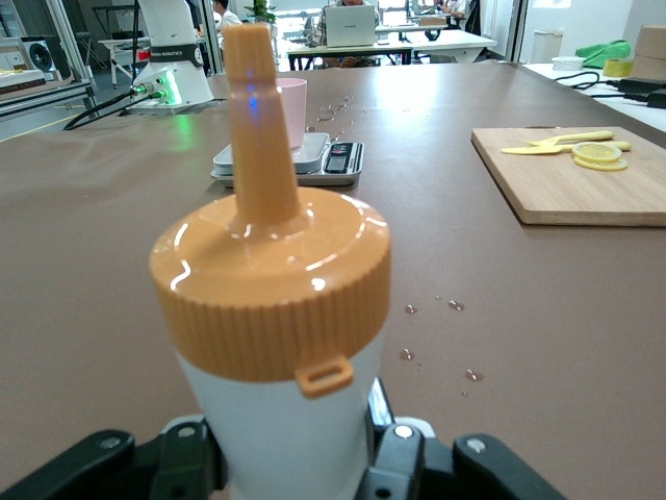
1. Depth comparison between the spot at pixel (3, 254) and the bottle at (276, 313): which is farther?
spot at pixel (3, 254)
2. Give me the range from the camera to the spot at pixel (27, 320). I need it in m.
0.320
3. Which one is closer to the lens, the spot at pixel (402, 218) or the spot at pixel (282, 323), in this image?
spot at pixel (282, 323)
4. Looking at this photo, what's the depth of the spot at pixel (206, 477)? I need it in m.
0.093
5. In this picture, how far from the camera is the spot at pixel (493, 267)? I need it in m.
0.355
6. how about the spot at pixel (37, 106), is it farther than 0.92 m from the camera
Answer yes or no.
Yes.
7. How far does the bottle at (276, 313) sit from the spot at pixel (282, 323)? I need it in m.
0.003
